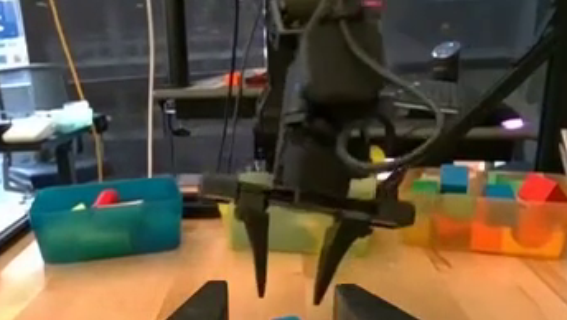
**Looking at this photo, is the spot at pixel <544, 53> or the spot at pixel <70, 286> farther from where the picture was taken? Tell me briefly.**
That would be the spot at pixel <544, 53>.

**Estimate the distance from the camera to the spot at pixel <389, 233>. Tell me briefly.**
69.6 centimeters.

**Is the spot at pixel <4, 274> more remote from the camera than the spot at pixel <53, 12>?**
no

